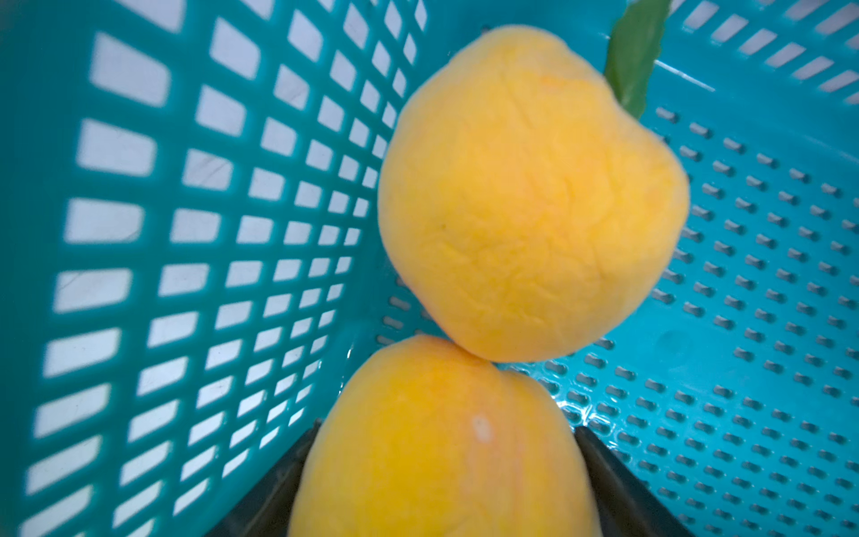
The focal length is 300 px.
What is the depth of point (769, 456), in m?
0.138
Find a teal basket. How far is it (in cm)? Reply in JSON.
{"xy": [255, 153], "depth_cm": 6.6}
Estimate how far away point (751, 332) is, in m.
0.132
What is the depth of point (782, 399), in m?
0.133
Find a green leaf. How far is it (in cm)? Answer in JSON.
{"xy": [639, 28], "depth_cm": 7.0}
